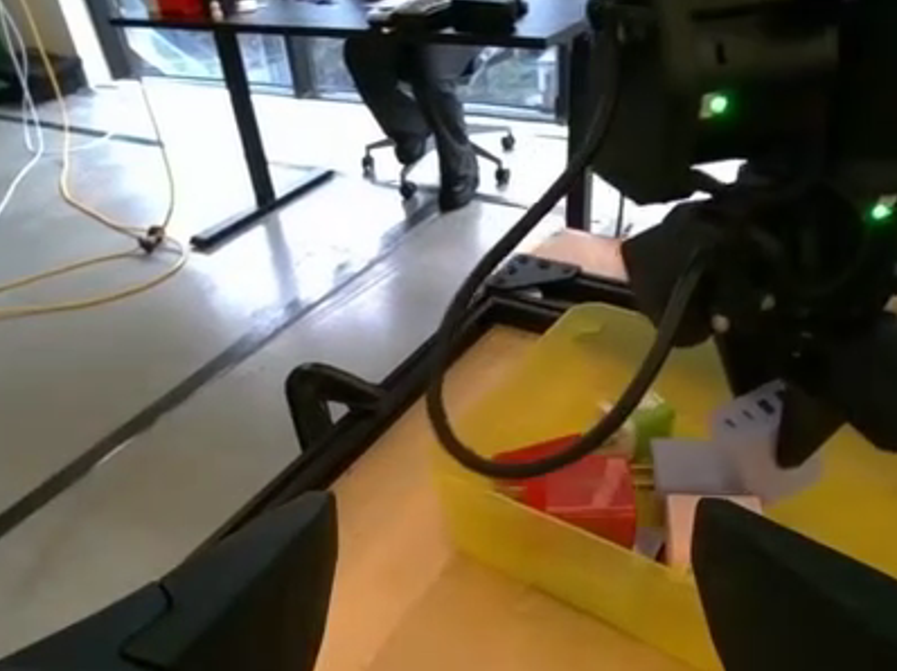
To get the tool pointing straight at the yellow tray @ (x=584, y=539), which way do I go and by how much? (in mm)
right by 54, down by 120

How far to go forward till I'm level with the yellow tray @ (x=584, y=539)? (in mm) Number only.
198

